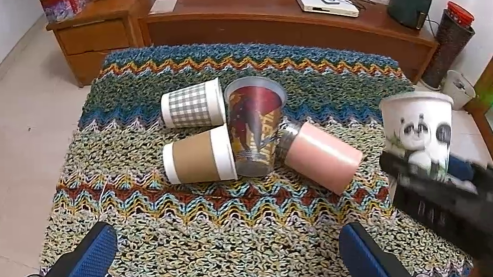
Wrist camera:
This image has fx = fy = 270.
camera-nearest of the panda paper cup near (417,119) and the printed plastic cup near (256,100): The panda paper cup.
the pink cup near (307,149) aperture needed: 59 millimeters.
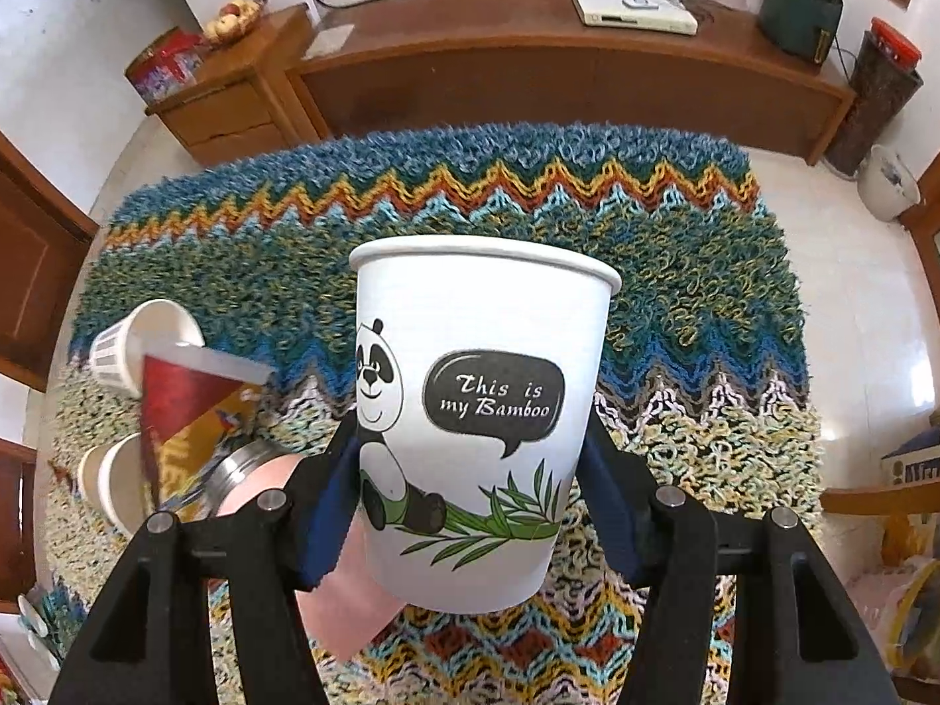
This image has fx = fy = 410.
camera-nearest of the zigzag knitted cloth near (703,377) and the white panda paper cup near (478,338): The white panda paper cup.
the white panda paper cup near (478,338) aperture needed: 50 millimeters.
